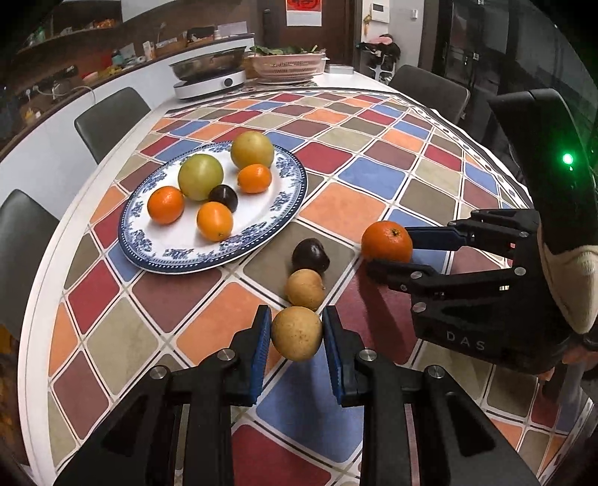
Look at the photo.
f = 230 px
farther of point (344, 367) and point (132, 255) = point (132, 255)
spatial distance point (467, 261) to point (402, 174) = 5 in
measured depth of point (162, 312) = 6 in
